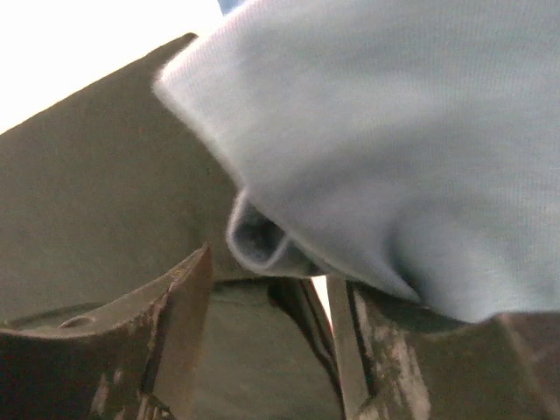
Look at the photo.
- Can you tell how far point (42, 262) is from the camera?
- Somewhere near 8.7 in.
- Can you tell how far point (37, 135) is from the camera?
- Somewhere near 7.1 in.
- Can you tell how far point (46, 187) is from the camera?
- Somewhere near 7.6 in.
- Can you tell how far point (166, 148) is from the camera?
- Somewhere near 6.6 in.
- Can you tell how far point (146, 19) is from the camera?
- Somewhere near 5.8 in.
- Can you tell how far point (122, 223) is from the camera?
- Somewhere near 7.6 in.
